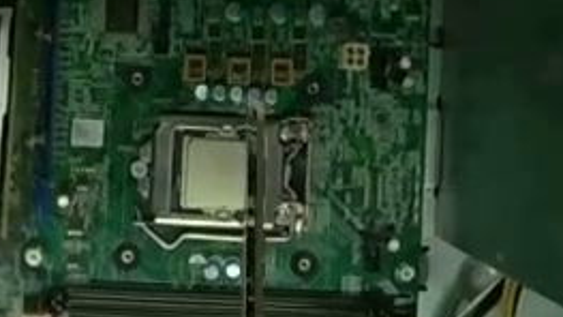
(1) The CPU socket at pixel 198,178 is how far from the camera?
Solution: 0.355 metres.
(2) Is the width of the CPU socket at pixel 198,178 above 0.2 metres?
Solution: No.
